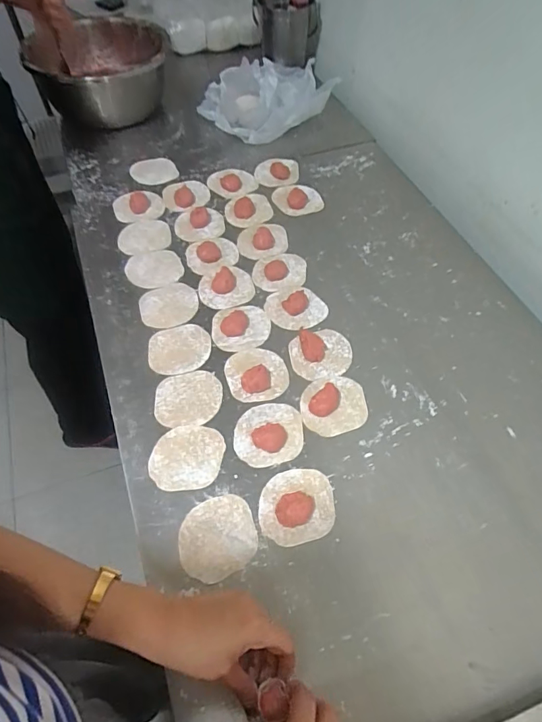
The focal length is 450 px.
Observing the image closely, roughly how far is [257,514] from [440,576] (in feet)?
0.665

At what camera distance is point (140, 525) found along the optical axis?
501 millimetres

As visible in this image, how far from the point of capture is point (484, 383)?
603 millimetres

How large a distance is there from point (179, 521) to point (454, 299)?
0.499 m

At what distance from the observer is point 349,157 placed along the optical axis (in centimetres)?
87.7

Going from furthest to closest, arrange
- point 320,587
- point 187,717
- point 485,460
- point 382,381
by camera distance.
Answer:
point 382,381, point 485,460, point 320,587, point 187,717

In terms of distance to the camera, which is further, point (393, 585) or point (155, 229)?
point (155, 229)

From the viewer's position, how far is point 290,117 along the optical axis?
3.014 ft

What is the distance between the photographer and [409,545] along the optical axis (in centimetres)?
49.2

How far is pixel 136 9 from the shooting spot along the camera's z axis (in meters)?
1.356

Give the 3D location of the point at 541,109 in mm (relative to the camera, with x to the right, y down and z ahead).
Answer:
(406, -377, 681)

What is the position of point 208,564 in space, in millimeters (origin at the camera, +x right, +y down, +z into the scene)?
(-66, 213, 474)

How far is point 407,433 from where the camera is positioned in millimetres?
562

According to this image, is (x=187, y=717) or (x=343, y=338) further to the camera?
(x=343, y=338)

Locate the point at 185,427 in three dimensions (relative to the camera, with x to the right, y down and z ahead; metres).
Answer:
(-0.106, 0.083, 0.565)

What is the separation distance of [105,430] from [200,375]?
0.780 m

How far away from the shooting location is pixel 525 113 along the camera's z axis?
711 millimetres

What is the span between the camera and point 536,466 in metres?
0.543

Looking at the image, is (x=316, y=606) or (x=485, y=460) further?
(x=485, y=460)

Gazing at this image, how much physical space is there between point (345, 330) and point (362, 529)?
0.913 feet

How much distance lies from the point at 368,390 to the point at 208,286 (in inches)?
11.46

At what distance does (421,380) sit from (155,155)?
27.01 inches

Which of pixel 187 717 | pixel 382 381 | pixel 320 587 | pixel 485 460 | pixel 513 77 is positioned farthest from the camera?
pixel 513 77
